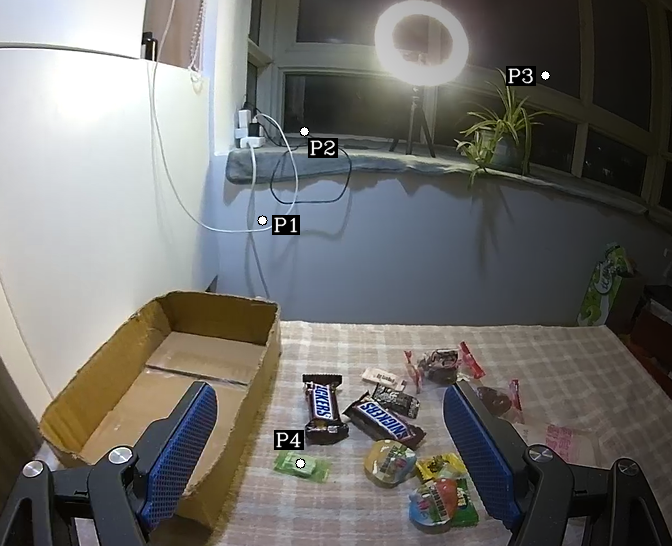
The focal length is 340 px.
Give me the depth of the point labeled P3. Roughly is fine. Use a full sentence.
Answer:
The distance from the camera to the point labeled P3 comes out to 127 centimetres.
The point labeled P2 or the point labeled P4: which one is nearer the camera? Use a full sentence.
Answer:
Of the point labeled P2 and the point labeled P4, the camera is closer to the point labeled P4.
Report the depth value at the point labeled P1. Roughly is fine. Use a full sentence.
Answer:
The depth of the point labeled P1 is 83 centimetres.
